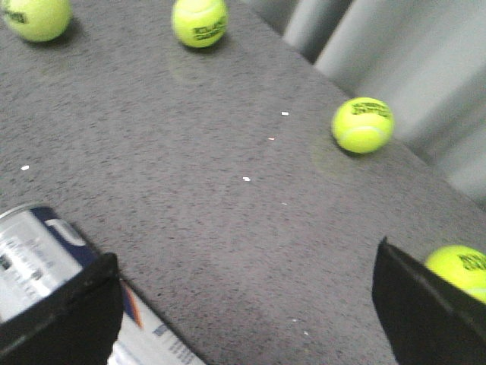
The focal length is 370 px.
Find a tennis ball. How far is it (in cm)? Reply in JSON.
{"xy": [363, 123], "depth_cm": 41.9}
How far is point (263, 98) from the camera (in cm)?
49.0
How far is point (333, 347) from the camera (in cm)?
34.2
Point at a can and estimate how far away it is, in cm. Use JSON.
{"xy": [42, 251], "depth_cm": 27.8}
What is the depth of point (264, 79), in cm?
50.9
